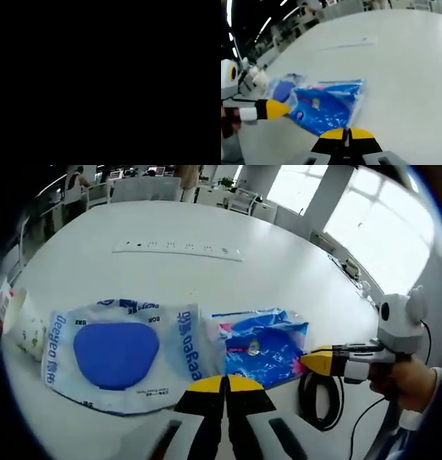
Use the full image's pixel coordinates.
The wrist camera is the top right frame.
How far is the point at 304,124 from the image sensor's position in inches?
6.29

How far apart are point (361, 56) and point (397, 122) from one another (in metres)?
0.18

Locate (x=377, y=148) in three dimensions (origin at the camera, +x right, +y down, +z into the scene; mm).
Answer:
(34, 53, 60)

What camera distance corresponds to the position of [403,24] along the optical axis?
268mm

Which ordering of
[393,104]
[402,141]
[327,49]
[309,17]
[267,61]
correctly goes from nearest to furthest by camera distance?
[402,141], [393,104], [327,49], [267,61], [309,17]

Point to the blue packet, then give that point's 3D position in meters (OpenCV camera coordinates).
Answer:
(324, 105), at (-0.011, 0.037, 0.157)

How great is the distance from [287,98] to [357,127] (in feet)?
0.62

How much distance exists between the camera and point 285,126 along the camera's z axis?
0.622 ft

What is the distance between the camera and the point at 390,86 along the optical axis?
0.477 feet

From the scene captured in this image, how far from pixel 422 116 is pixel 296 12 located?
513.4cm

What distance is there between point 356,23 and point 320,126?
52.2 centimetres

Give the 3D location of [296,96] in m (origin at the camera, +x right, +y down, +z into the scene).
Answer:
(-0.072, 0.027, 0.190)

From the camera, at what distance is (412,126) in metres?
0.09

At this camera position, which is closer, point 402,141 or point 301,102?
point 402,141

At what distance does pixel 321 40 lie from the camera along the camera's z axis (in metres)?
0.45

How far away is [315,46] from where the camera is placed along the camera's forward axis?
1.386ft

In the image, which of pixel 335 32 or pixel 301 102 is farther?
pixel 335 32

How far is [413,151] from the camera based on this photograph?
2.62 inches
